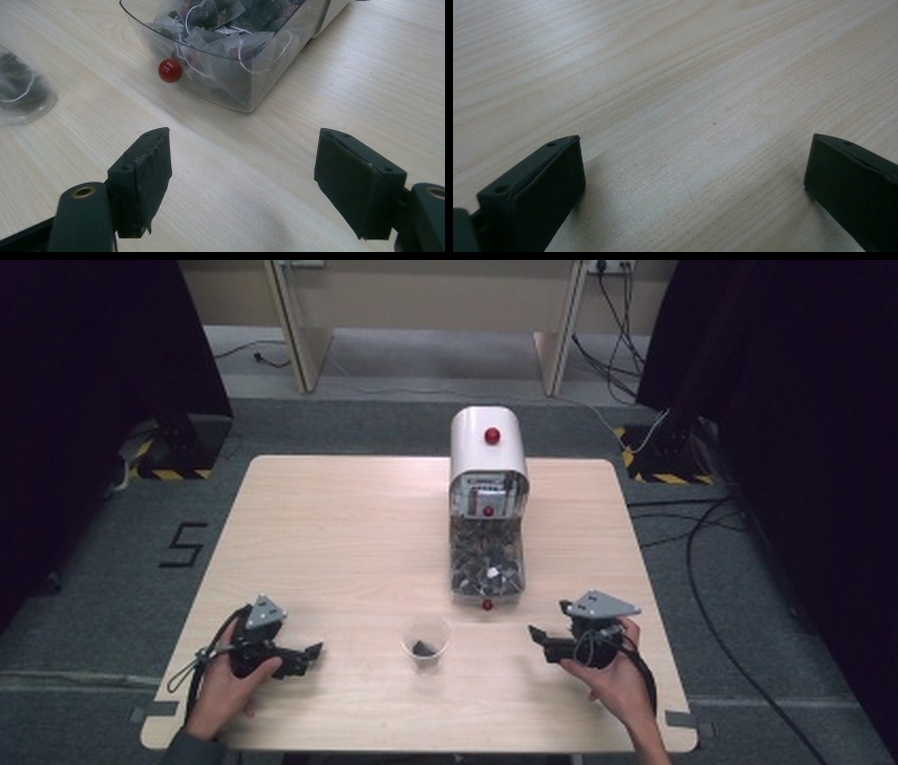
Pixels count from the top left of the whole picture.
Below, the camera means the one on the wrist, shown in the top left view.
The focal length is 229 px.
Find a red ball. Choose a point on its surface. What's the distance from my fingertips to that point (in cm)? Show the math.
Where the fingertips would meet: at (240, 139), depth: about 11.2 cm
Red ball: at (170, 70), depth: about 16.2 cm
Forward = object depth - fingertip depth = 16.2 - 11.2 = 5.0 cm
Right of the fingertips: about -4.6 cm
Down from the fingertips: about -4.6 cm
Straight-line distance = sqrt(forward^2 + right^2 + down^2) = sqrt(5.0^2 + (-4.6)^2 + (-4.6)^2) = 8.2 cm
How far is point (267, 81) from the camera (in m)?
0.169
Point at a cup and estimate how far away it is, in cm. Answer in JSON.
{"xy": [21, 95], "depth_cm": 16.9}
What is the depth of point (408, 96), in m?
0.197
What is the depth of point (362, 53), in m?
0.232
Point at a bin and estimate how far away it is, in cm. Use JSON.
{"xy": [239, 77], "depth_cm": 14.3}
